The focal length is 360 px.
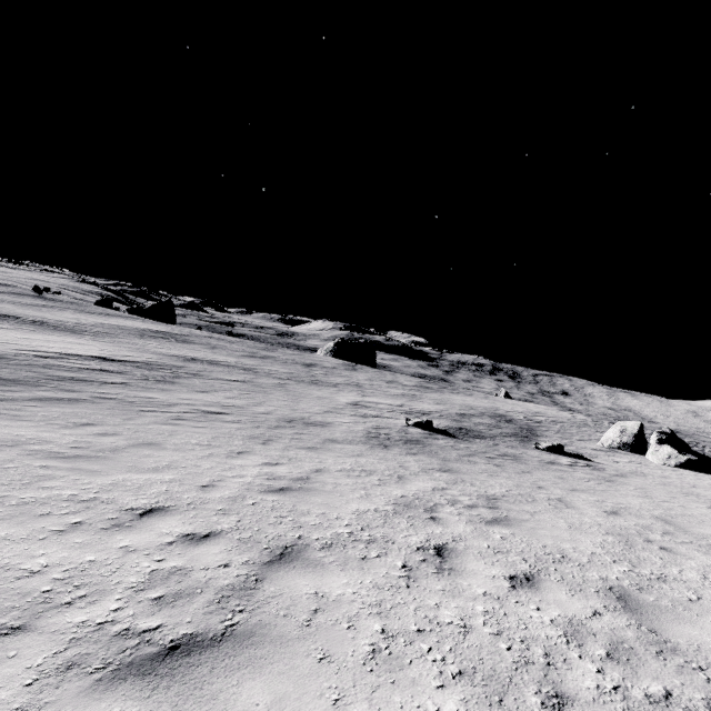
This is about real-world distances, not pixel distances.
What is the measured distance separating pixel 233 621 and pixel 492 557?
3629mm

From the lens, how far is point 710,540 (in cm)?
713

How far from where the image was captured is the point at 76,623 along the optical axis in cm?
284

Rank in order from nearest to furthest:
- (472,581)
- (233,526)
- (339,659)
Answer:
(339,659)
(472,581)
(233,526)

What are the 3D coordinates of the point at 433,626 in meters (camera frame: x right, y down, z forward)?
(0.73, 2.53, 3.32)

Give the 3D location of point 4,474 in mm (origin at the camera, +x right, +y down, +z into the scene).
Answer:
(-5554, 1892, 5633)

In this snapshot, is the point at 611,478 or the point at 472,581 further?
the point at 611,478

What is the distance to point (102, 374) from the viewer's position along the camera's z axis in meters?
17.0

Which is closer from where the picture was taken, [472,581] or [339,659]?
[339,659]

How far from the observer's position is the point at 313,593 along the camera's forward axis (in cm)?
361

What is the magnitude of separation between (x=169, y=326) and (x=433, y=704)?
242 ft

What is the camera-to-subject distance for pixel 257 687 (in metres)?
2.44

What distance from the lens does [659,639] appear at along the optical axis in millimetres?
3562

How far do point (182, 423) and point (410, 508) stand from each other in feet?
25.8

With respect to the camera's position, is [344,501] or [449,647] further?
[344,501]

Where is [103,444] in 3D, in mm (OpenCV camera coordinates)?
(-5580, 1983, 7883)

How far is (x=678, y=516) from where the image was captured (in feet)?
29.4

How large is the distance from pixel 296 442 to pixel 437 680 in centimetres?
902

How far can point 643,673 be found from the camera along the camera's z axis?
3035 millimetres

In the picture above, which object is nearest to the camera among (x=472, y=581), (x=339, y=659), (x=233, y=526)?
(x=339, y=659)

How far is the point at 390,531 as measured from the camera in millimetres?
5488

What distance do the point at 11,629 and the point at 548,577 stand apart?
5.54 meters

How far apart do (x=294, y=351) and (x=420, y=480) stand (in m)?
59.9
